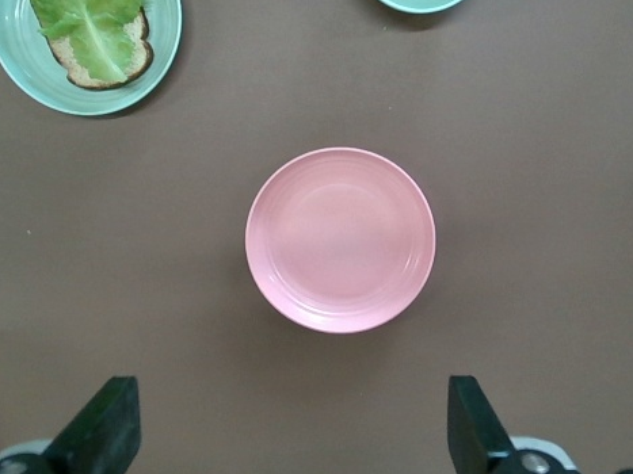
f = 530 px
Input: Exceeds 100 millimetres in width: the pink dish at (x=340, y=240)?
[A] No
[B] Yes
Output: B
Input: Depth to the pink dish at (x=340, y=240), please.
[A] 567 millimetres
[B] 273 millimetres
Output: A
